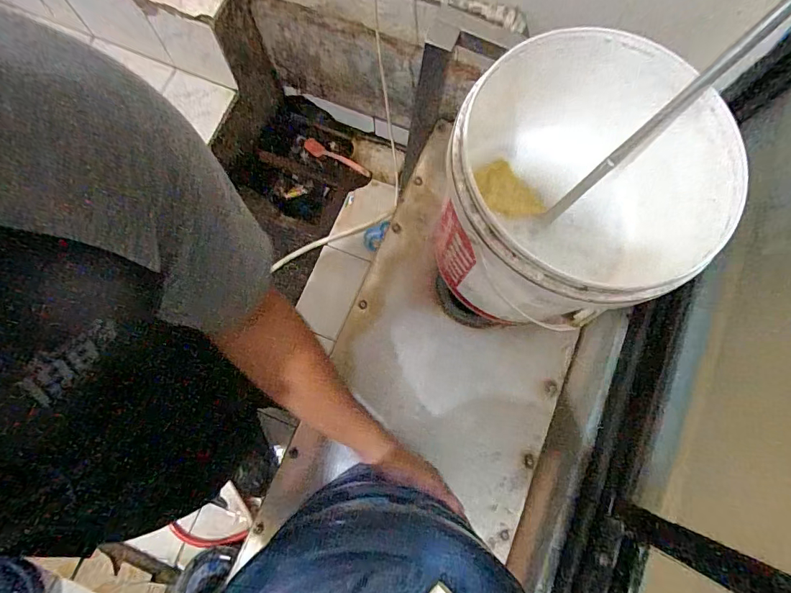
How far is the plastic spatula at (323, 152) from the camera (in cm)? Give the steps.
Edges: (304, 140), (370, 177)
Physical size ≈ 27.8 cm
Size in the image = √((370 − 304)² + (177 − 140)²) = 76 px
Focal length ≈ 430 px
Depth = focal length × physical size ÷ size in the image = 430 × 27.8 ÷ 76 = 157.3 cm
